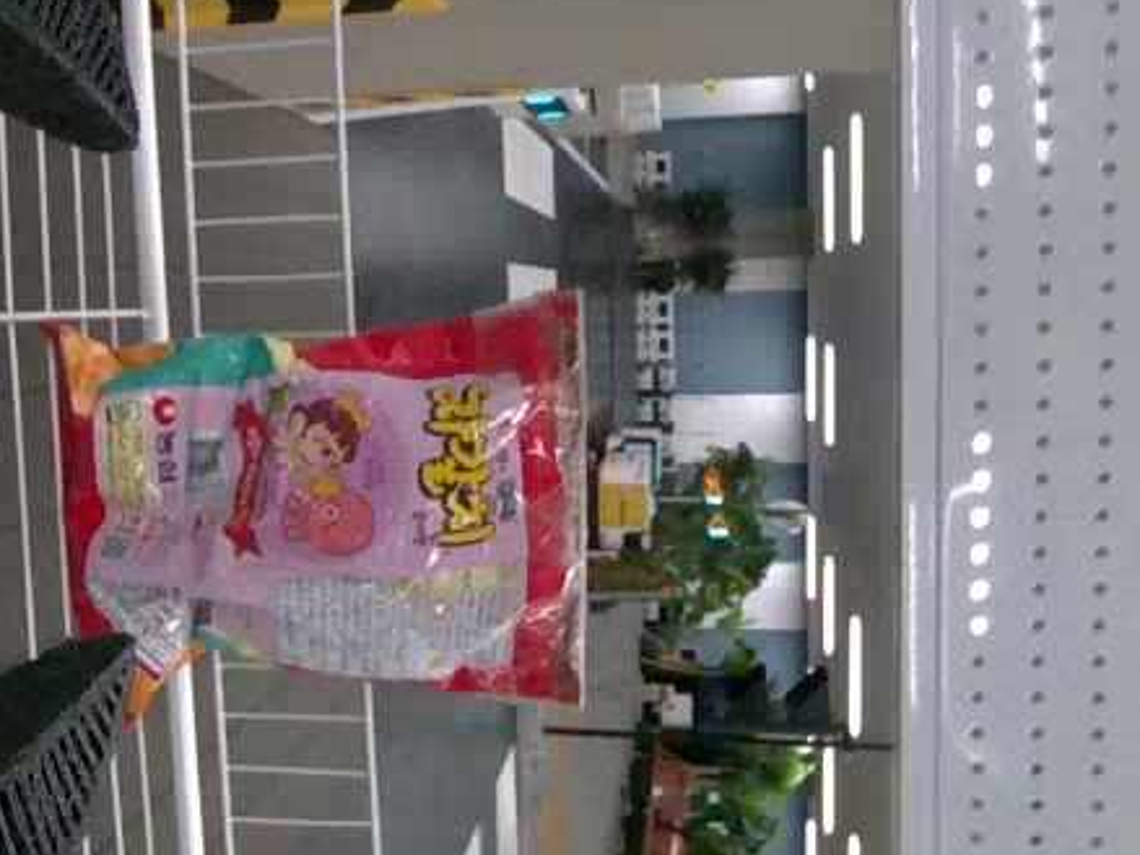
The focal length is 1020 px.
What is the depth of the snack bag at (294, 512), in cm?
41.0
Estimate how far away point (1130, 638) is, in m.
0.43
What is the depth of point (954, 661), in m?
0.44
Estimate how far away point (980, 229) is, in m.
0.42
